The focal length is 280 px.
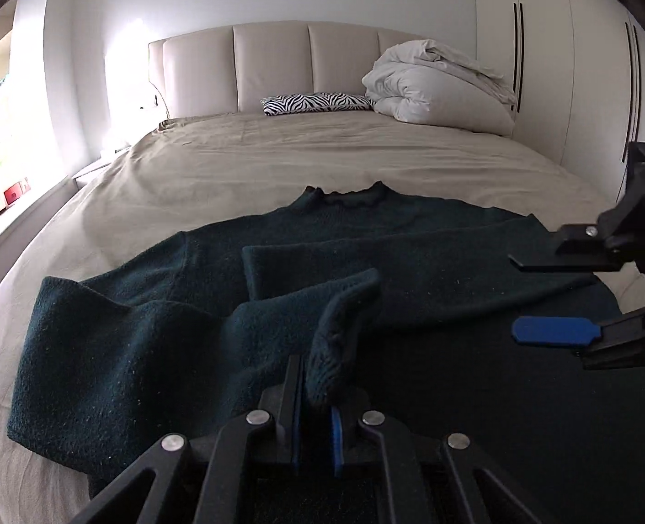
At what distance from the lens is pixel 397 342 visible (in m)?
0.18

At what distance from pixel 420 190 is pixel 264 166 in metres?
0.28

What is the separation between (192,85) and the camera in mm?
1487

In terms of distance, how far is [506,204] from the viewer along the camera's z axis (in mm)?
388

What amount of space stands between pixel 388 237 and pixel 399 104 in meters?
1.14

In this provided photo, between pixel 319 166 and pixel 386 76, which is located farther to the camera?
pixel 386 76

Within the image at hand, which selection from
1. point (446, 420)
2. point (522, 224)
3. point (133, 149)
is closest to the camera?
point (446, 420)

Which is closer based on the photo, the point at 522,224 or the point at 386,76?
the point at 522,224

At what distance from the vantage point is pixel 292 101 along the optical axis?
56.64 inches

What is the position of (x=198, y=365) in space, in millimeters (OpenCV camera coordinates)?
(-82, 66, 163)

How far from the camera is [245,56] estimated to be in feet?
4.79

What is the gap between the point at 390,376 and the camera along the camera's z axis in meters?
0.16

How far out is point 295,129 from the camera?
2.991 feet

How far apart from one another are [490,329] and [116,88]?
2524 mm

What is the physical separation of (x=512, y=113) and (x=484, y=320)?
234.5 cm

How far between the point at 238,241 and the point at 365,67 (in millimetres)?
1885

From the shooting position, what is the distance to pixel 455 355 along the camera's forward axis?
175mm

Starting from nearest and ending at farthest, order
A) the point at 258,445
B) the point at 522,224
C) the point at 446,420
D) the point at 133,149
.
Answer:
the point at 258,445 → the point at 446,420 → the point at 522,224 → the point at 133,149

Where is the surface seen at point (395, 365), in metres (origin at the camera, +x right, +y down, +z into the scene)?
(0.047, 0.066, 0.168)

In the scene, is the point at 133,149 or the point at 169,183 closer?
the point at 169,183

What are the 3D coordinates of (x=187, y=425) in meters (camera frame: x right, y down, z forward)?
(-0.078, 0.093, 0.129)

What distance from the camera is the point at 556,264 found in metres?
0.23

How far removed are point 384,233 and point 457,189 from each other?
0.23 m
